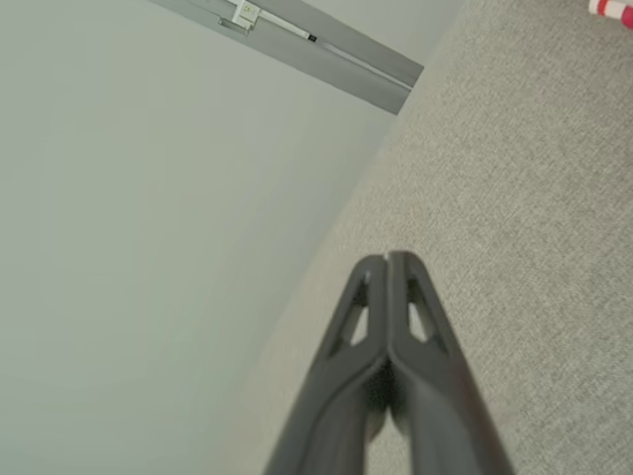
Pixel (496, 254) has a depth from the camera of 24 centimeters.
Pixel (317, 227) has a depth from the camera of 84 centimeters.
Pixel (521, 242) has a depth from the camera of 23 centimeters.
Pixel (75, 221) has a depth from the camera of 82 centimeters.
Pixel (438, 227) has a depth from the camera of 29 centimeters.
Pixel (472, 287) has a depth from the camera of 25 centimeters.
